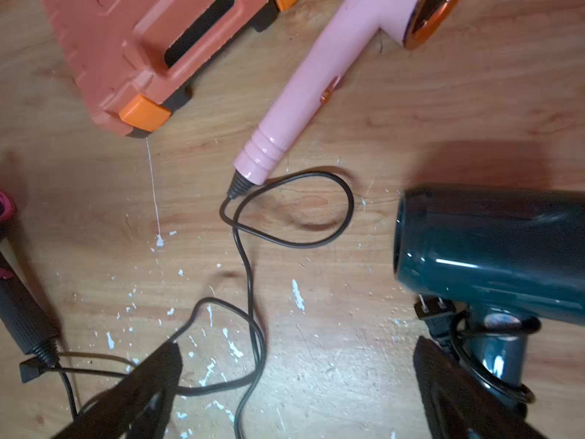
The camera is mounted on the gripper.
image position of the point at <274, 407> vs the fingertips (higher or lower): Lower.
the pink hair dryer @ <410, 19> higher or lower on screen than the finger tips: Higher.
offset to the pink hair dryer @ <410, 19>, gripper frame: 6.3 cm to the right, 11.8 cm up, 11.2 cm forward.
